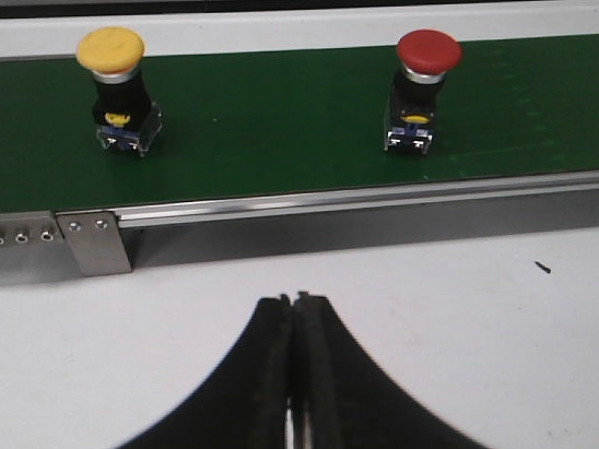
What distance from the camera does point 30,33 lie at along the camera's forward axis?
53.0cm

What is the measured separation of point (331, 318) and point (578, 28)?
0.610m

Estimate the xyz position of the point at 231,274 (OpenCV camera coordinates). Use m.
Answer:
(-0.049, 0.036, 0.382)

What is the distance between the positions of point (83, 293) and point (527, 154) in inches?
12.45

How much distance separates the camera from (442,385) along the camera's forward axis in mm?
343

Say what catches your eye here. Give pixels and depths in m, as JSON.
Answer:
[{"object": "yellow button", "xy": [116, 90], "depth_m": 0.315}, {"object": "bare white table", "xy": [489, 344], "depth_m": 0.360}]

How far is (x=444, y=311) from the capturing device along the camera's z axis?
0.373m

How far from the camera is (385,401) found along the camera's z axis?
0.250 feet

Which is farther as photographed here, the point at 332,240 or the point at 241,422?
the point at 332,240

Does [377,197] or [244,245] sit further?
[244,245]

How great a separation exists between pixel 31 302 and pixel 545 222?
38.1 centimetres

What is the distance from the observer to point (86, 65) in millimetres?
301

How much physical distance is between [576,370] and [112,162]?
1.076 feet

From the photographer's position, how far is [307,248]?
399 mm

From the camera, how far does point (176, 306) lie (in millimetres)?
365

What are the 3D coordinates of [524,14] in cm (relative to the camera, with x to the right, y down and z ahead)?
(24.9, -23.3, 59.7)

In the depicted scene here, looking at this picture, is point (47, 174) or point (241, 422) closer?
point (241, 422)

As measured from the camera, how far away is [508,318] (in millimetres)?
372
